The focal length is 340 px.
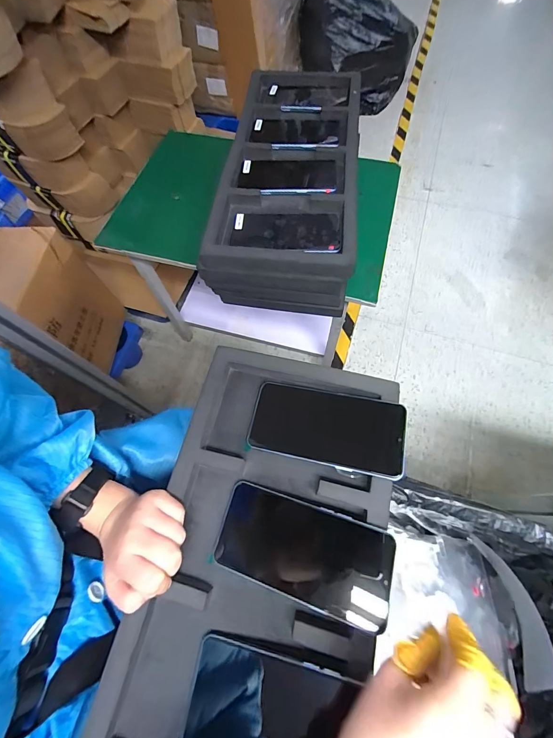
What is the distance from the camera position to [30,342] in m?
0.55

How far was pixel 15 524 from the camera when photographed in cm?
27.6

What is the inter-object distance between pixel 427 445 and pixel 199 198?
2.978 ft

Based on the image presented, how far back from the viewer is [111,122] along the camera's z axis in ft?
2.87

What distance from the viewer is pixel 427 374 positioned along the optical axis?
3.561 feet

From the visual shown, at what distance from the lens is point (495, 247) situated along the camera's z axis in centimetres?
121.3

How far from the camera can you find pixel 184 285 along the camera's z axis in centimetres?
108.8

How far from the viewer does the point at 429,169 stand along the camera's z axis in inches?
52.96

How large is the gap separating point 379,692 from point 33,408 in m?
0.39

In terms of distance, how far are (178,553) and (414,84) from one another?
2.06 meters

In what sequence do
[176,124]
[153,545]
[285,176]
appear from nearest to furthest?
[153,545] < [285,176] < [176,124]

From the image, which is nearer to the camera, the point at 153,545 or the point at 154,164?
the point at 153,545

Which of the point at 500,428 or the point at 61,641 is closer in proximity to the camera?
the point at 61,641

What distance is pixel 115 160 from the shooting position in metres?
0.94

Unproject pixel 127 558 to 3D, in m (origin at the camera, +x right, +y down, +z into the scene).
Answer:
(-0.129, 0.158, 0.321)

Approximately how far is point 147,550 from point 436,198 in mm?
1522

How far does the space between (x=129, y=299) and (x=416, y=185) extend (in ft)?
4.02

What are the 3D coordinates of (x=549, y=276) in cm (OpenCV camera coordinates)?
(96.9, -34.0, 117.0)

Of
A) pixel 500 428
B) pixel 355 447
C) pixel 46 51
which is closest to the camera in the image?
pixel 355 447

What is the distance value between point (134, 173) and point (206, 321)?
52.2cm

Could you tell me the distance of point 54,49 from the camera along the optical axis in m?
0.69

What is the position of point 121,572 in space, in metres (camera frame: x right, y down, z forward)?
(-0.133, 0.168, 0.320)

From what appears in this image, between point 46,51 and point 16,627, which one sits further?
point 46,51
